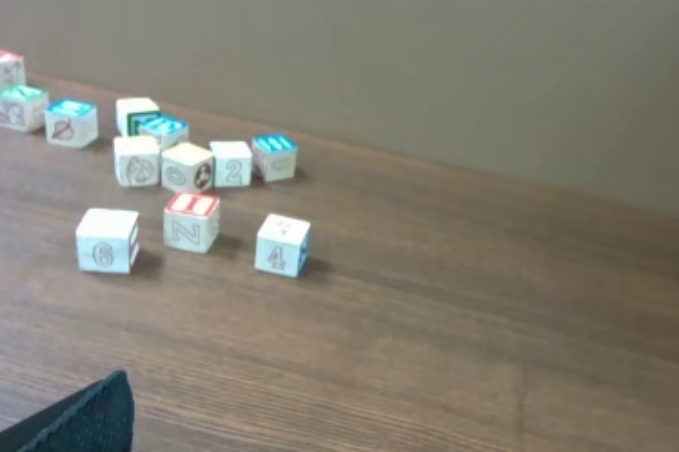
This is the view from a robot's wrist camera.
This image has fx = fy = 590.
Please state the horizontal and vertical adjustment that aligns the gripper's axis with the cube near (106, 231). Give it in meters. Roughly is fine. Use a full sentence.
In the gripper's frame, pointing the fingers straight at the cube near (106, 231) calls for a shift of 0.19 meters to the left and 0.10 meters down.
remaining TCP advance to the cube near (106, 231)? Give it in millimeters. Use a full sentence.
The remaining forward travel before the fingers are even with the cube near (106, 231) is 248 millimeters.
